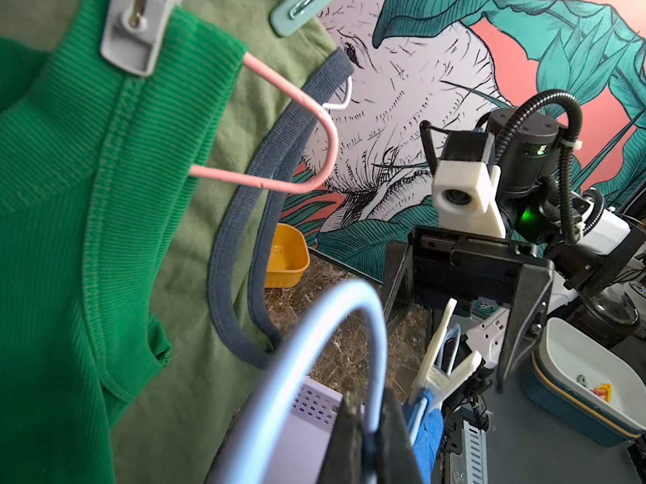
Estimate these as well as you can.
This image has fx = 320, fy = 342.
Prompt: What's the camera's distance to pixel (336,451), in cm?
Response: 7.2 cm.

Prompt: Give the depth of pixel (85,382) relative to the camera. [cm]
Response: 16.3 cm.

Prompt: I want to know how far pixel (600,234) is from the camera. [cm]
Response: 34.2 cm.

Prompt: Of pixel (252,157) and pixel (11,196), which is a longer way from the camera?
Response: Pixel (252,157).

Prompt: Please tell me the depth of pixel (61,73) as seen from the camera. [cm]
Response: 11.2 cm.

